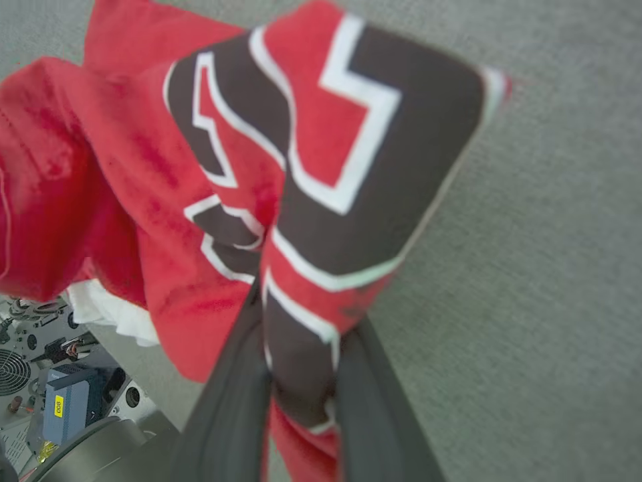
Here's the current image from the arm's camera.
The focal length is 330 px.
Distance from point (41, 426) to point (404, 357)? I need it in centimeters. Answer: About 60.4 cm apart.
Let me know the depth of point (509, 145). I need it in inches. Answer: I'd say 4.7 in.
